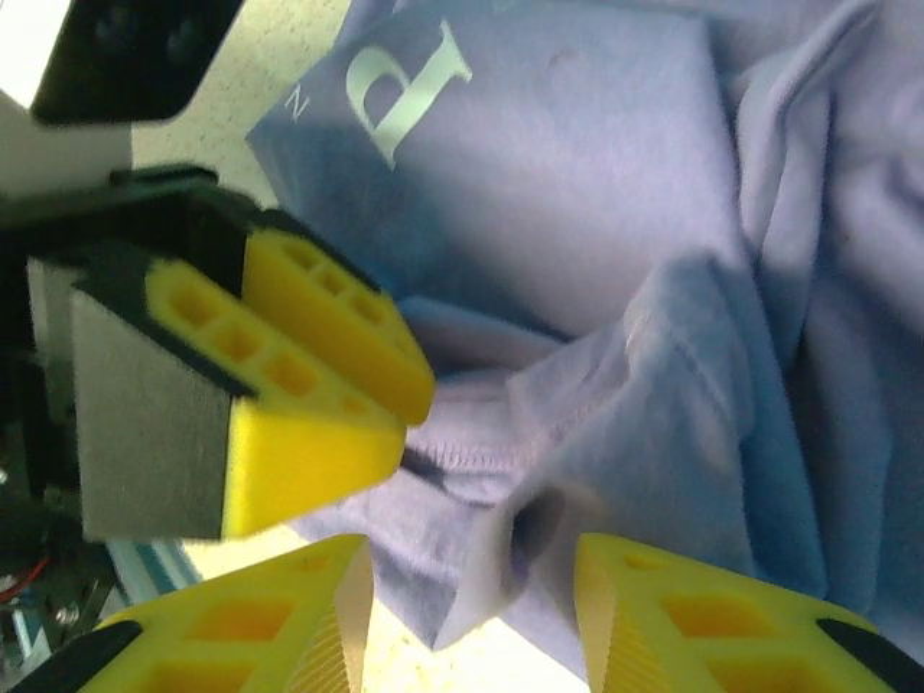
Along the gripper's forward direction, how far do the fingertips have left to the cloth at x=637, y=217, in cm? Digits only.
6.9
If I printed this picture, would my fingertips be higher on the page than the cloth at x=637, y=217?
no
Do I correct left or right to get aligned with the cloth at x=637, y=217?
right
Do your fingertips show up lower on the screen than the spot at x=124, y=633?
no
